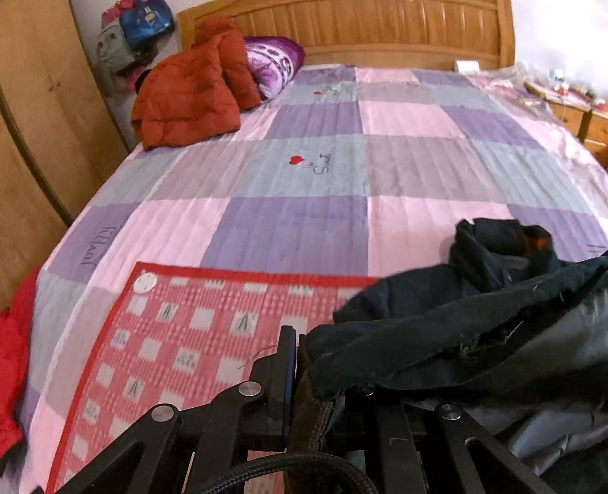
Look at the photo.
distant one of pixel (366,262), the orange padded jacket: The orange padded jacket
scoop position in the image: Scoop not found
pixel (316,88) depth (from camera): 821 mm
